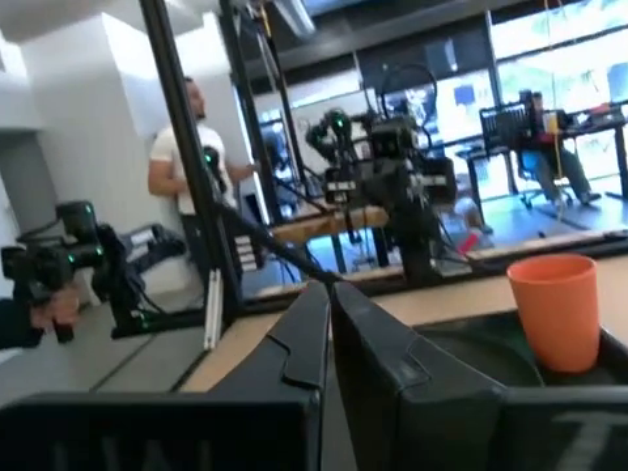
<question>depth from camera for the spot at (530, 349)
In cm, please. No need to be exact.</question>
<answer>47 centimetres.</answer>
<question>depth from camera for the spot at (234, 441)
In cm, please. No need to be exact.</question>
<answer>4 centimetres.</answer>
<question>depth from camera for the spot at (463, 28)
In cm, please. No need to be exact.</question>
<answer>434 centimetres.</answer>
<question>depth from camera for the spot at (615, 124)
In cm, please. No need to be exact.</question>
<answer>408 centimetres.</answer>
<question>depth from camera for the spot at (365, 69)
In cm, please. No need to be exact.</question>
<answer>444 centimetres.</answer>
